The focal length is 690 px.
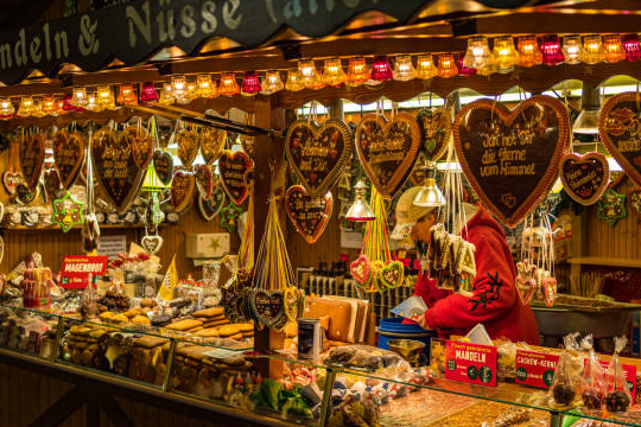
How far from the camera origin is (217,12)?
10.1 ft

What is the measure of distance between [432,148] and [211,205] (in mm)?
6683

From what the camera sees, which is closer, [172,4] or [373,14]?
[373,14]

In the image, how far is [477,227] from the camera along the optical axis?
182 inches

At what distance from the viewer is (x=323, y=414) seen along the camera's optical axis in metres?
3.29

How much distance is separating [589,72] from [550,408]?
150cm

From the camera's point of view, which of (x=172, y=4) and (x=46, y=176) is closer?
(x=172, y=4)

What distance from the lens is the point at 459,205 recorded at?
3.90 metres

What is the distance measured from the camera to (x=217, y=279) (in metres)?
5.71

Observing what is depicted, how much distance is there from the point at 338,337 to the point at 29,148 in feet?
8.77

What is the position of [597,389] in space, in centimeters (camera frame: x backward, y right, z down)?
(-299, 120, 77)

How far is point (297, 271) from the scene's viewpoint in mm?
9838

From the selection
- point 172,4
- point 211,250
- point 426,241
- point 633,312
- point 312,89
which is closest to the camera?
point 172,4

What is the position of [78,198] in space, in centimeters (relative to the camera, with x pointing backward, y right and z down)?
(-729, -255, -16)

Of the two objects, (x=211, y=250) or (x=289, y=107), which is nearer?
(x=289, y=107)

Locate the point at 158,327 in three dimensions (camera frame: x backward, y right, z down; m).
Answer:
(-4.64, -1.09, 0.77)

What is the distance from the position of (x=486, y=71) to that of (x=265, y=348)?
2001 mm

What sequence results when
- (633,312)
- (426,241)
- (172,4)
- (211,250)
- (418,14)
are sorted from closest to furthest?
(418,14), (172,4), (426,241), (633,312), (211,250)

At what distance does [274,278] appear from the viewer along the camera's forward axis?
3.78m

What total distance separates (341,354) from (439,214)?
1341 mm

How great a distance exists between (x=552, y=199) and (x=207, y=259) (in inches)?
250

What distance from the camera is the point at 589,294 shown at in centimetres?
829

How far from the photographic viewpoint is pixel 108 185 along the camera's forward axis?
4.46 m
